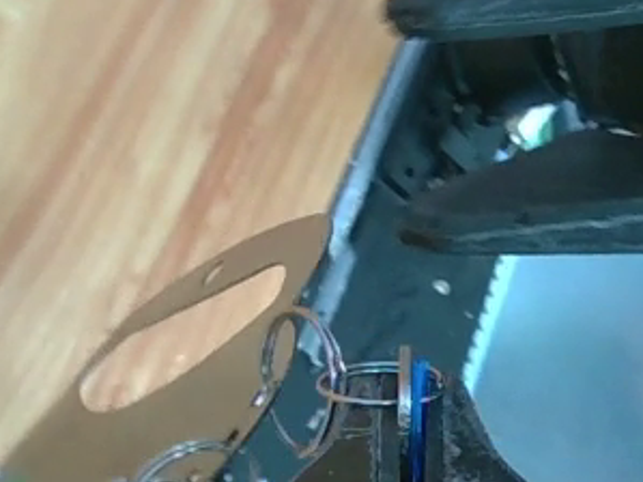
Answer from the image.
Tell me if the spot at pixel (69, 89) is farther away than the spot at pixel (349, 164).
no
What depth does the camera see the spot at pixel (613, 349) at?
614mm
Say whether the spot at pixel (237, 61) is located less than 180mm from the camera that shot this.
no
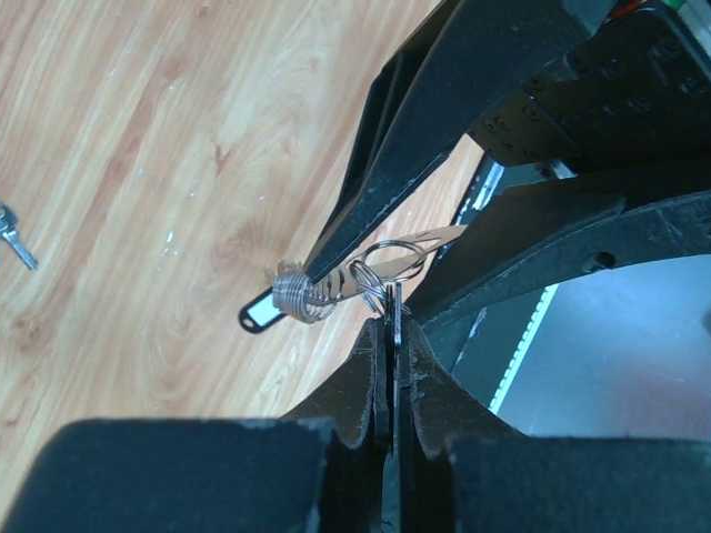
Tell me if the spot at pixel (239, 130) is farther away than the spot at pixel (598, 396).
no
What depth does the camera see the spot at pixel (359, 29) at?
407mm
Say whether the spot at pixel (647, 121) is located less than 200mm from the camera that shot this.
yes
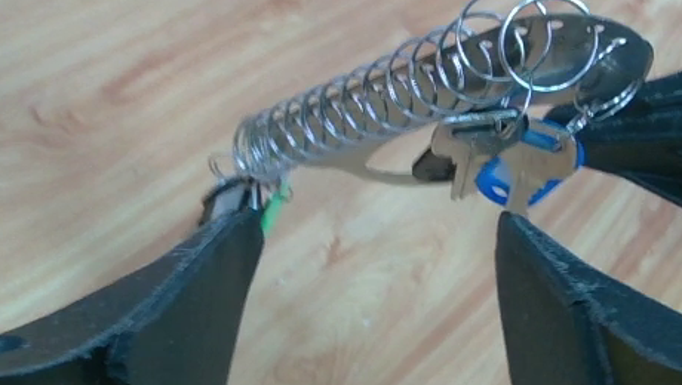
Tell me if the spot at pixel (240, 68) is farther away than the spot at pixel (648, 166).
yes
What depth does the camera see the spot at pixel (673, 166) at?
187mm
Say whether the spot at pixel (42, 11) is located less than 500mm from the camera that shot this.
yes
